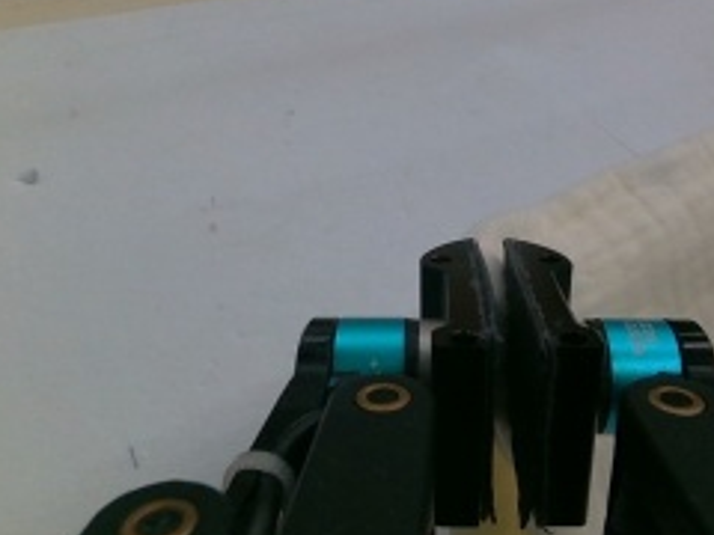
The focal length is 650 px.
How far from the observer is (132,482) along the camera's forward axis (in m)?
0.140

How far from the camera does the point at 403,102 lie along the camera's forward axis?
242 mm

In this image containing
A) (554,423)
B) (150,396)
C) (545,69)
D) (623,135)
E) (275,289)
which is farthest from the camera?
(545,69)

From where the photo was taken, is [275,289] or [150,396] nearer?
[150,396]

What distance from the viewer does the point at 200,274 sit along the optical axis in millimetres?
180

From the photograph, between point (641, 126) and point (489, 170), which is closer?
point (489, 170)

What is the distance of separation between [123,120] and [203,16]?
78 mm

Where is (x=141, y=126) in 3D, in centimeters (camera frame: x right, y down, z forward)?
(-7.1, -4.7, 22.4)

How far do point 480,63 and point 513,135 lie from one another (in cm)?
5.0

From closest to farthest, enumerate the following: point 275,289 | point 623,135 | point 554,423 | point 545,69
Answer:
point 554,423 → point 275,289 → point 623,135 → point 545,69

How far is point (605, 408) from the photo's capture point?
7.5 cm

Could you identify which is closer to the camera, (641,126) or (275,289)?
(275,289)

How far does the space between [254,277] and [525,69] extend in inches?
6.14

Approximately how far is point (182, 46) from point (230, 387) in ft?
0.526

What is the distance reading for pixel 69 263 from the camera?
181mm

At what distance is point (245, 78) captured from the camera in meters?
0.247

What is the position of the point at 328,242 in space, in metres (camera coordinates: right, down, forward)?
(-0.008, -0.007, 0.191)

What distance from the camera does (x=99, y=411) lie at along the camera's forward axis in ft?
0.495

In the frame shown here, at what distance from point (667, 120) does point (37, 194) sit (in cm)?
22.6

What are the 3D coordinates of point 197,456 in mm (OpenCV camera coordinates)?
(-34, 41, 144)

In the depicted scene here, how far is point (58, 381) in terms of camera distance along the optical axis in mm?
156

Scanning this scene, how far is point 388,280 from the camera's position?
0.182 metres

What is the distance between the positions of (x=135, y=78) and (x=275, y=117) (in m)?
0.055
